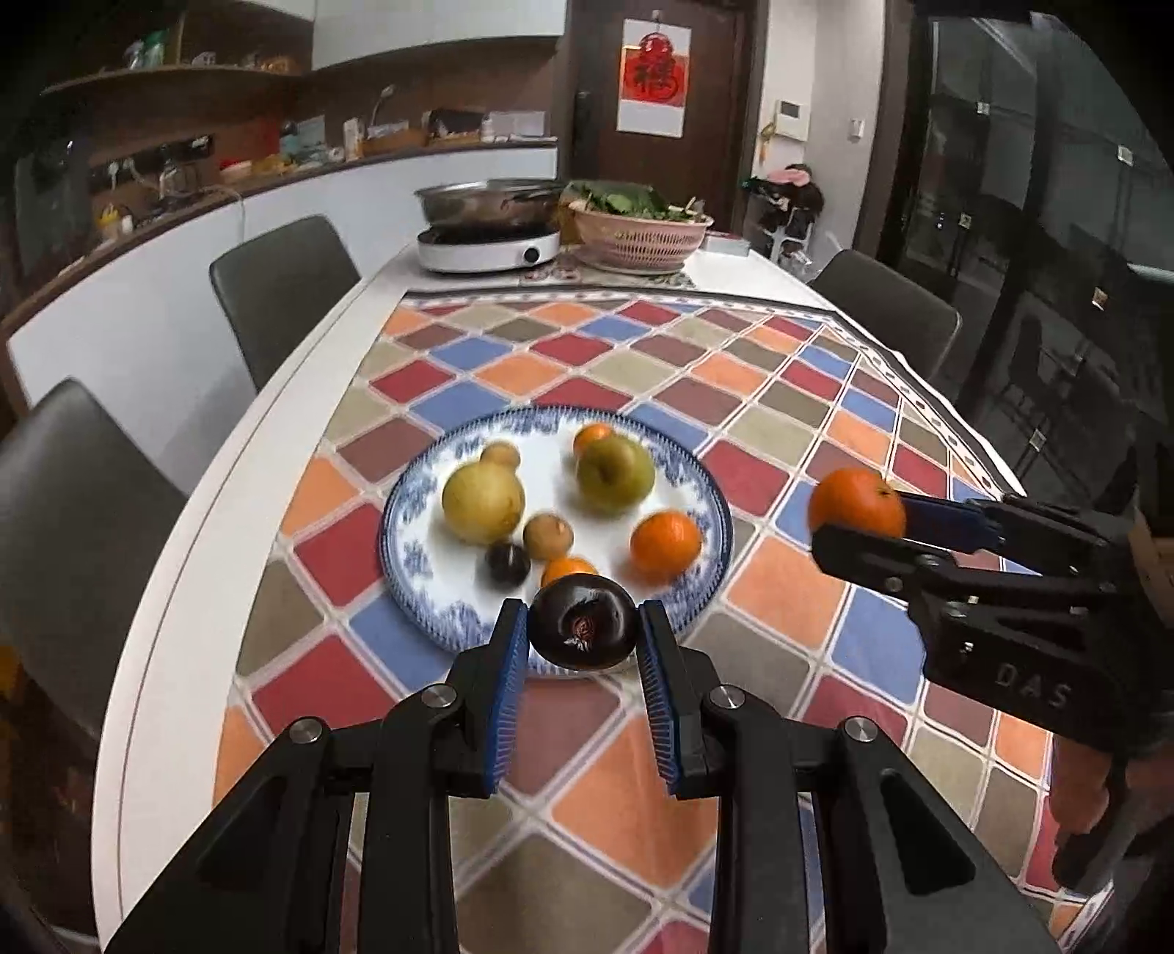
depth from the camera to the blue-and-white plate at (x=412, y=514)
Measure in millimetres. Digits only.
270
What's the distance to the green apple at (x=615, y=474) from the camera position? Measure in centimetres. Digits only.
26
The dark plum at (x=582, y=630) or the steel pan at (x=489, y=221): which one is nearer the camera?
dark plum
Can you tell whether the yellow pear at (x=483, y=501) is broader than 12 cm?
no
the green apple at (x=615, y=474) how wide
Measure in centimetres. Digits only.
5
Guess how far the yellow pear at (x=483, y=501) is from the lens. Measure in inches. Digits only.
9
